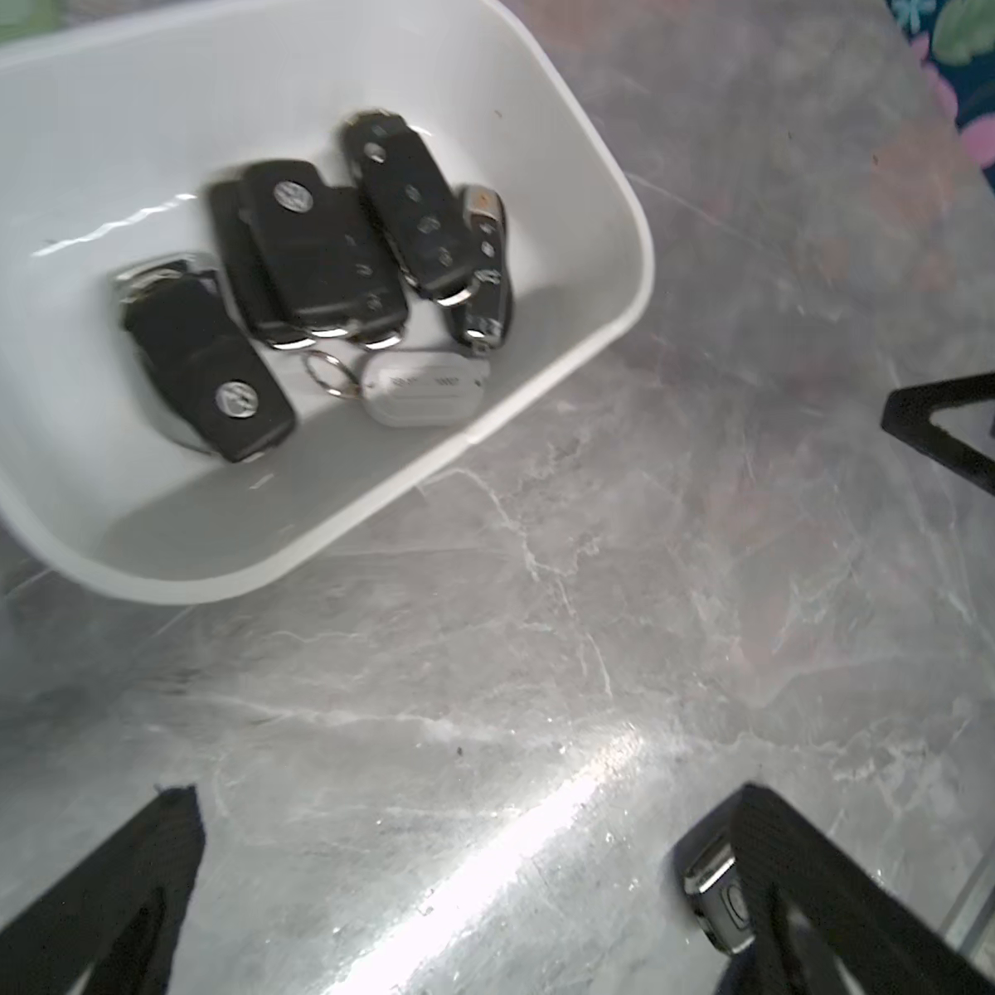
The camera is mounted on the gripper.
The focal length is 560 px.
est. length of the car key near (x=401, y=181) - 9.5 cm
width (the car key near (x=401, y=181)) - 3.6 cm
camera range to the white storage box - 18.3 cm
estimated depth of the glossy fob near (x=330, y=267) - 21.7 cm
